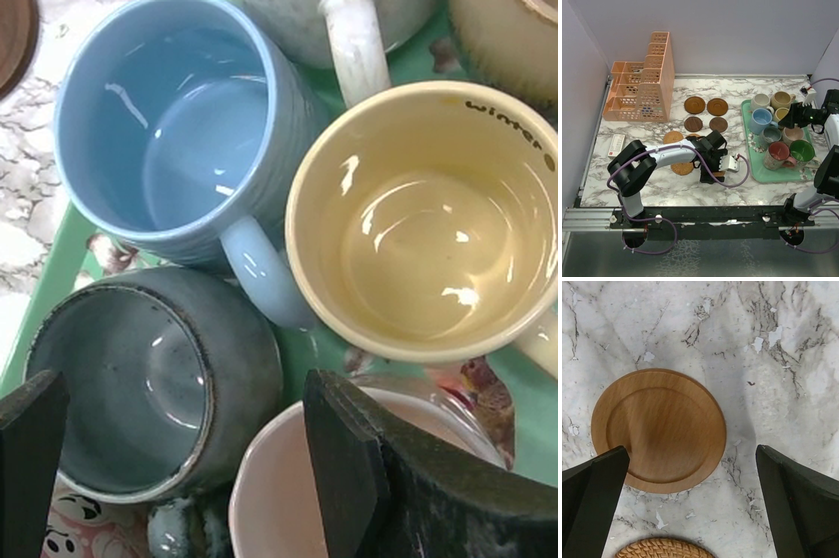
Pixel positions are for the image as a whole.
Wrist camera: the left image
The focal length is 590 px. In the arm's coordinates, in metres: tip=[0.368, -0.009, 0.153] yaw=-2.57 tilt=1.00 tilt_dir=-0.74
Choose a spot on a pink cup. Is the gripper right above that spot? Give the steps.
Pink cup: at (292, 545)
Where the gripper would land: (268, 368)
Gap right in the image ≈ 0.012 m
Gap up in the image ≈ -0.060 m
Image right, in the arm's axes = (cos(yaw), sin(yaw)) = (cos(-2.57), sin(-2.57)) = (-0.841, -0.541)
Image up, in the arm's axes = (-sin(yaw), cos(yaw)) = (0.541, -0.841)
Move = gap right × image right + gap up × image up = 0.012 × (-0.841, -0.541) + (-0.060) × (0.541, -0.841) = (-0.043, 0.044) m
New position = tip + move = (0.368, -0.009) + (-0.043, 0.044) = (0.325, 0.035) m
Length of the move = √((-0.043)² + 0.044²) = 0.062 m
Lined up (within 0.02 m)? 0.062 ≥ 0.02, so no
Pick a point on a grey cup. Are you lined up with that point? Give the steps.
Grey cup: at (150, 373)
Where the gripper would land: (268, 368)
Gap right in the image ≈ -0.072 m
Gap up in the image ≈ -0.005 m
Image right, in the arm's axes = (cos(yaw), sin(yaw)) = (cos(-2.57), sin(-2.57)) = (-0.841, -0.541)
Image up, in the arm's axes = (-sin(yaw), cos(yaw)) = (0.541, -0.841)
Move = gap right × image right + gap up × image up = -0.072 × (-0.841, -0.541) + (-0.005) × (0.541, -0.841) = (0.058, 0.043) m
New position = tip + move = (0.368, -0.009) + (0.058, 0.043) = (0.426, 0.034) m
Length of the move = √(0.058² + 0.043²) = 0.072 m
Lined up (within 0.02 m)? 0.072 ≥ 0.02, so no
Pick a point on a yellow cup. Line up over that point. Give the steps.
Yellow cup: at (433, 224)
Where the gripper would land: (268, 368)
Gap right in the image ≈ 0.061 m
Gap up in the image ≈ 0.060 m
Image right, in the arm's axes = (cos(yaw), sin(yaw)) = (cos(-2.57), sin(-2.57)) = (-0.841, -0.541)
Image up, in the arm's axes = (-sin(yaw), cos(yaw)) = (0.541, -0.841)
Move = gap right × image right + gap up × image up = 0.061 × (-0.841, -0.541) + 0.060 × (0.541, -0.841) = (-0.019, -0.083) m
New position = tip + move = (0.368, -0.009) + (-0.019, -0.083) = (0.349, -0.092) m
Length of the move = √((-0.019)² + (-0.083)²) = 0.085 m
Already lined up (within 0.02 m)? 0.085 ≥ 0.02, so no
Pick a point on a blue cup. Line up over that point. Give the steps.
Blue cup: at (172, 127)
Where the gripper would land: (268, 368)
Gap right in the image ≈ -0.058 m
Gap up in the image ≈ 0.116 m
Image right, in the arm's axes = (cos(yaw), sin(yaw)) = (cos(-2.57), sin(-2.57)) = (-0.841, -0.541)
Image up, in the arm's axes = (-sin(yaw), cos(yaw)) = (0.541, -0.841)
Move = gap right × image right + gap up × image up = -0.058 × (-0.841, -0.541) + 0.116 × (0.541, -0.841) = (0.112, -0.066) m
New position = tip + move = (0.368, -0.009) + (0.112, -0.066) = (0.480, -0.075) m
Length of the move = √(0.112² + (-0.066)²) = 0.130 m
Already lined up (within 0.02 m)? 0.130 ≥ 0.02, so no
